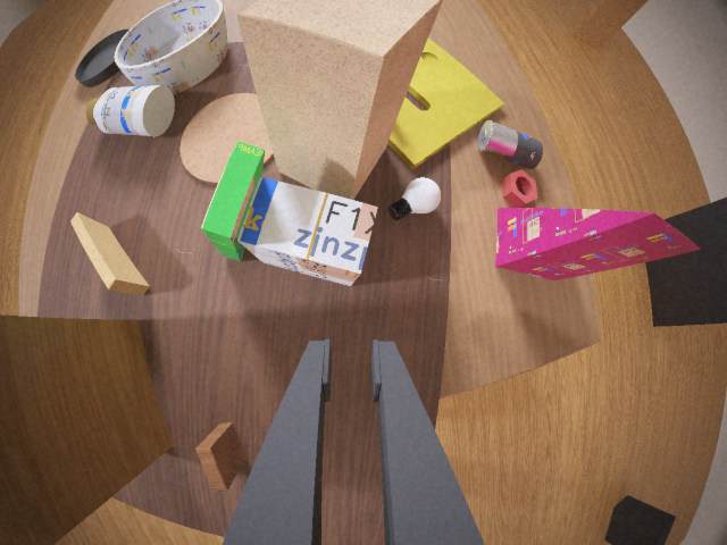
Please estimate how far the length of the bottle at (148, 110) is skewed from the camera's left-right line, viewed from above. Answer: 13°.
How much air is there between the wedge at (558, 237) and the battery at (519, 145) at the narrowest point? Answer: 5.2 cm.
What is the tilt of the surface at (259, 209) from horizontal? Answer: 0°.
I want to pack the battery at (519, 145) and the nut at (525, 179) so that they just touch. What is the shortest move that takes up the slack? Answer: 0.9 cm.
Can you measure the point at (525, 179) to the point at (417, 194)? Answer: 12.5 cm.
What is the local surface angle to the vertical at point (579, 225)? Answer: 0°.
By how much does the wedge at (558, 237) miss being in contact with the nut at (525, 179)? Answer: 0.5 cm.
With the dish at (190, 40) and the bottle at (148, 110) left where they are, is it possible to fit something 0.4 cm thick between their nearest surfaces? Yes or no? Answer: Yes.
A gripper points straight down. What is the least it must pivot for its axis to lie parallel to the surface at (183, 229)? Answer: 90°.
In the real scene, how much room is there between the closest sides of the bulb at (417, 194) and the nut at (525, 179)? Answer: 7.5 cm.
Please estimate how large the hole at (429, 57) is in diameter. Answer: 2.1 cm.
